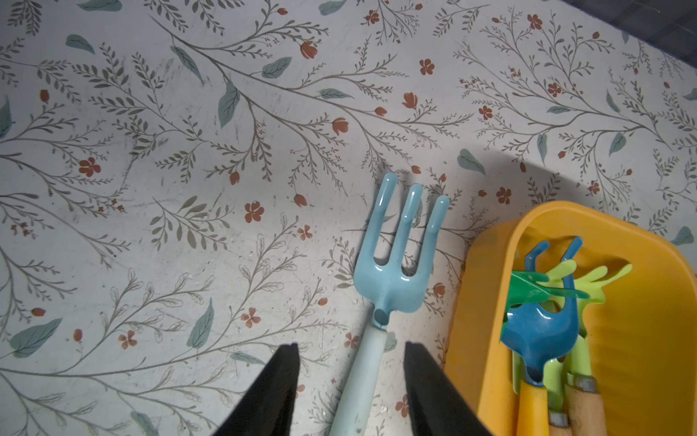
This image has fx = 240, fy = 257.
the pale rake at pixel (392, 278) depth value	20.6 centimetres.
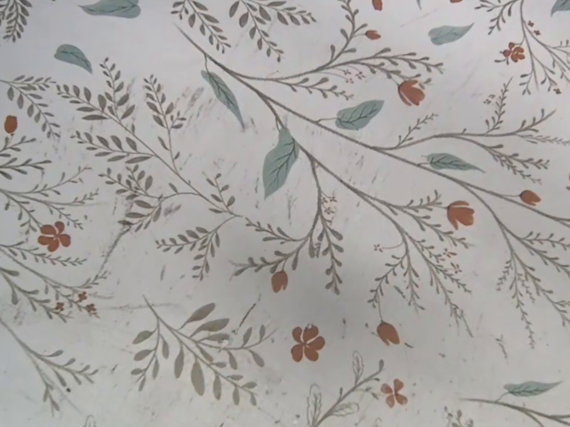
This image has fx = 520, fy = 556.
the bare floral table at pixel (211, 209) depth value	26.4 centimetres.
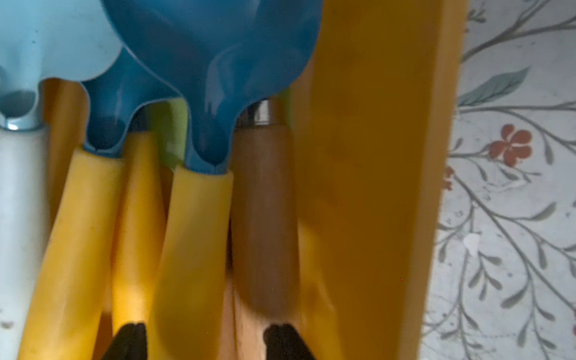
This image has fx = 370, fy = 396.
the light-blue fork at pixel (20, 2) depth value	8.9 centimetres.
